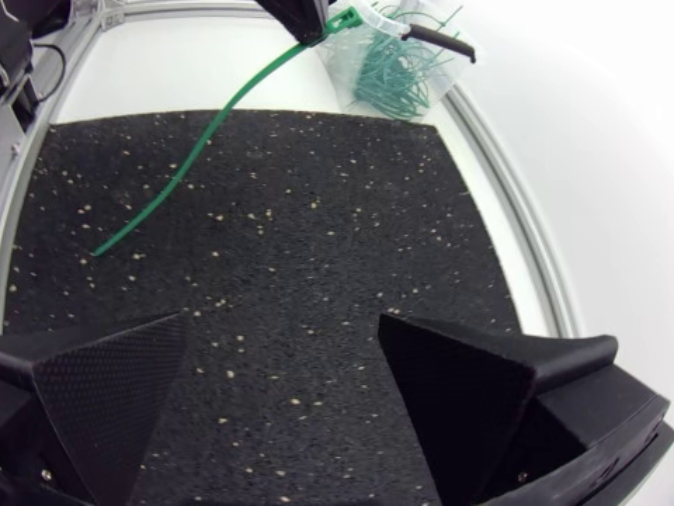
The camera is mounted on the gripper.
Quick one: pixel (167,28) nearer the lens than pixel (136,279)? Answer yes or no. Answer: no
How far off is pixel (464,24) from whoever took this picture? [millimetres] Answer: ~498 mm
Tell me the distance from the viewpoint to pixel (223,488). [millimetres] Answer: ~196 mm
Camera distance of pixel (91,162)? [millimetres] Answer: ~273 mm
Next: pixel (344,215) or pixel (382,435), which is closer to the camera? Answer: pixel (382,435)
